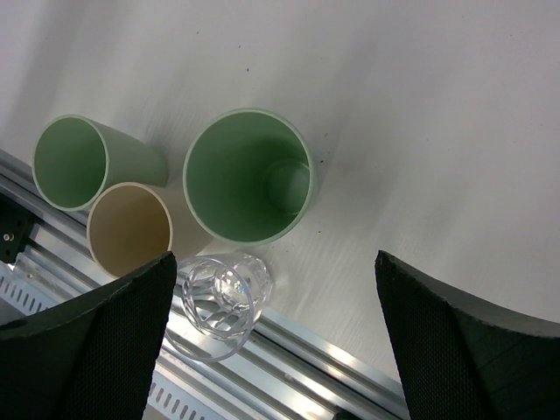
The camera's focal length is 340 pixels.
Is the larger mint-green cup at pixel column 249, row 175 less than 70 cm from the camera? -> yes
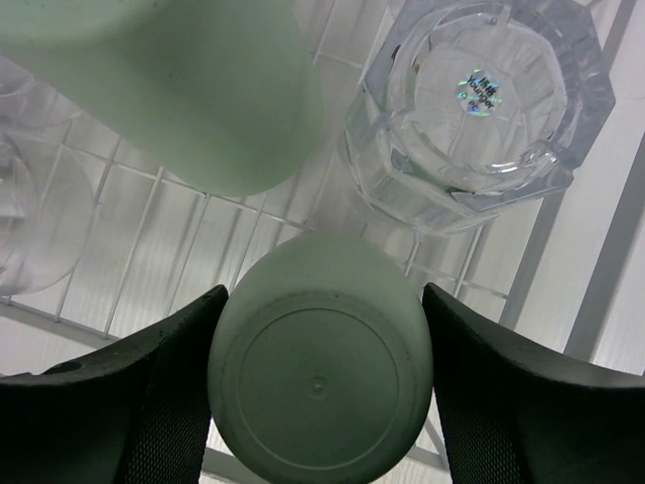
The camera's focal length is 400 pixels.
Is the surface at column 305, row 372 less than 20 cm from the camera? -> yes
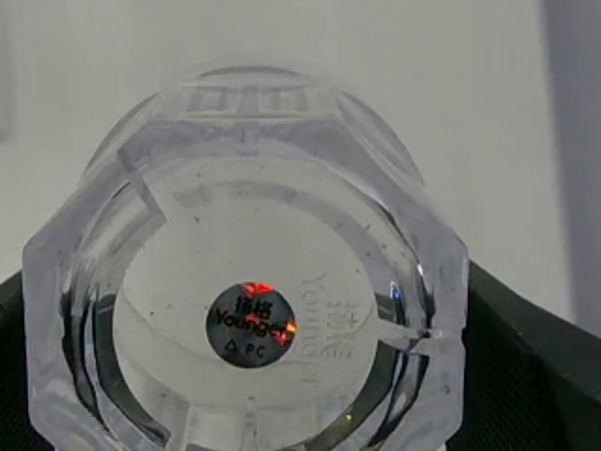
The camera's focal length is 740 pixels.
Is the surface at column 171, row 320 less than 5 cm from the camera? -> no
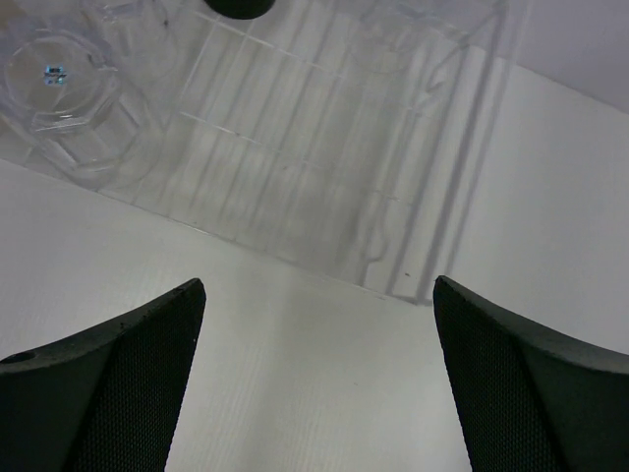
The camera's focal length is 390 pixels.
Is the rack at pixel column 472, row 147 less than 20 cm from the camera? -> no
